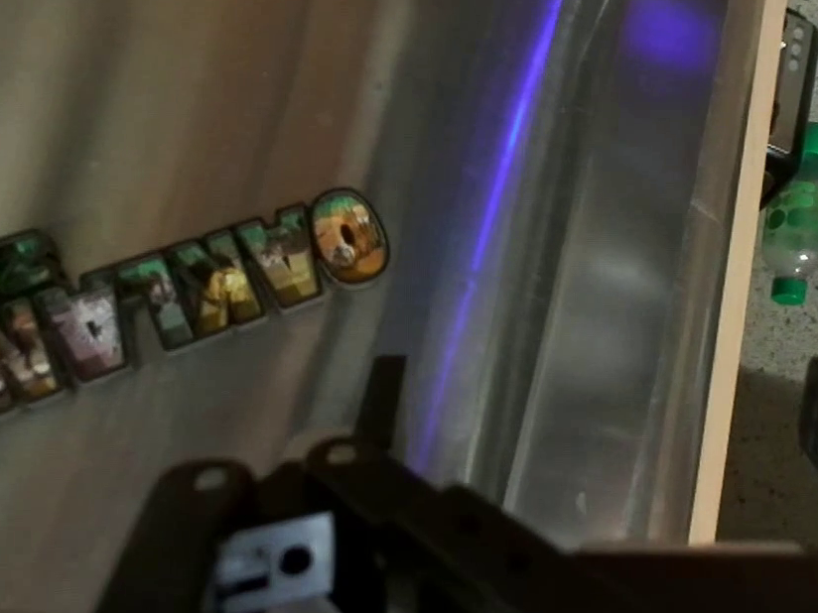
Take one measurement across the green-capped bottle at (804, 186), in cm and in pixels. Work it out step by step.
Actual size ≈ 26.8 cm
Opposite edges: (786, 305), (814, 123)
Size in pixels = √((814 - 786)² + (305 - 123)²) = 184 px
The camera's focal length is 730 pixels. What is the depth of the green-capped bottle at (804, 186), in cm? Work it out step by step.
Distance from the camera = focal length × actual size / size in pixels = 730 × 26.8 / 184 = 106.3 cm
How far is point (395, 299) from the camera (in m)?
0.249
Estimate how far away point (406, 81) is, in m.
0.267
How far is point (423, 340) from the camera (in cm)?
24.9
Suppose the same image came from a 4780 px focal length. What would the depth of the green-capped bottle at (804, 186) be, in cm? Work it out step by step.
Distance from the camera = focal length × actual size / size in pixels = 4780 × 26.8 / 184 = 696.2 cm
